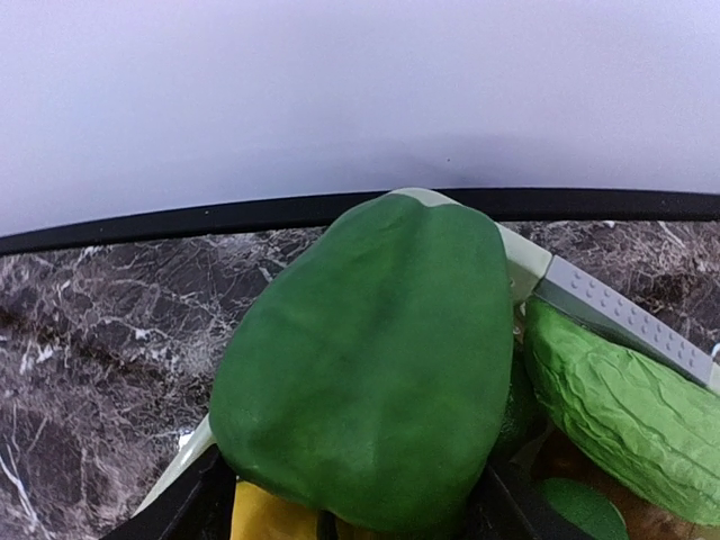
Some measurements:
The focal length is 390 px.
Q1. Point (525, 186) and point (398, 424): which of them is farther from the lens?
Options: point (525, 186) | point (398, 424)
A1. point (525, 186)

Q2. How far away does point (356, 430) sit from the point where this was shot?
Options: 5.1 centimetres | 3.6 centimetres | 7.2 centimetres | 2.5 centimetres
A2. 7.2 centimetres

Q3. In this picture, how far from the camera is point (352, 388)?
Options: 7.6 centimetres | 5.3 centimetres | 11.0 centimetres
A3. 7.6 centimetres

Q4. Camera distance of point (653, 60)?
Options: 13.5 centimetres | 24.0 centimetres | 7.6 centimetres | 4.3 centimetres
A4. 13.5 centimetres

